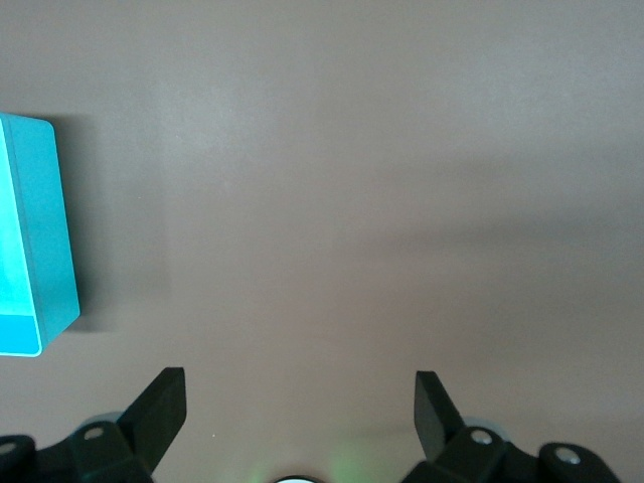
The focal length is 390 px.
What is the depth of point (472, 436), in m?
0.105
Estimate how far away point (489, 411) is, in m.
0.651
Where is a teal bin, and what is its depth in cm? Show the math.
Position in the image: (38, 296)
Edges: (39, 120), (39, 353)
Size in pixels = 353 - 120 = 233 px
Actual size ~ 31.3 cm
Depth = focal length * actual size / size in pixels = 390 * 31.3 / 233 = 52.4 cm
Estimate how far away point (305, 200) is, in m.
0.564
